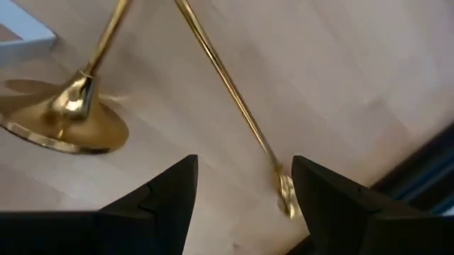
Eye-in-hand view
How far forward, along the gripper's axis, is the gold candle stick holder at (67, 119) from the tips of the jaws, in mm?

41 mm.

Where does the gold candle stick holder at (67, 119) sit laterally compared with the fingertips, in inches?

4.4 in left.

